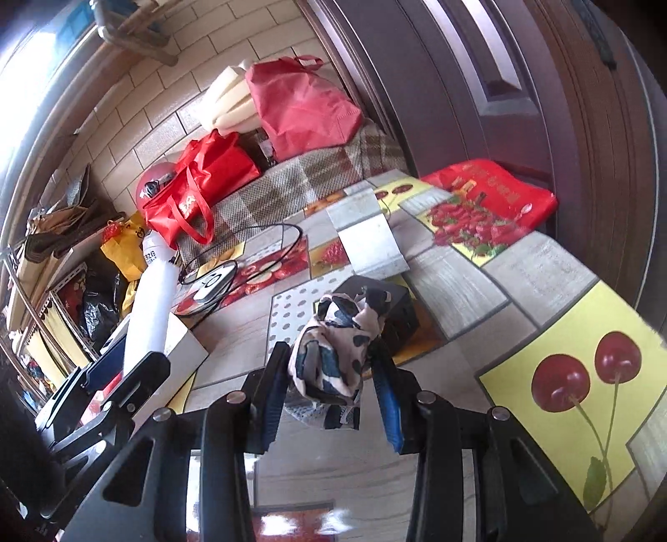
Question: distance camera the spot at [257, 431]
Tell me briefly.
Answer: I'd estimate 7 centimetres.

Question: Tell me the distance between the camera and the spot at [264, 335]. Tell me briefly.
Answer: 27 centimetres.

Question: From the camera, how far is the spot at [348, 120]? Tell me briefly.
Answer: Looks like 52 centimetres.

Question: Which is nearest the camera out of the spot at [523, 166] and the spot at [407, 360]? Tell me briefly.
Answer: That's the spot at [407, 360].

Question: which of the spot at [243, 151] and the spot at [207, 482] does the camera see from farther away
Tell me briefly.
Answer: the spot at [243, 151]

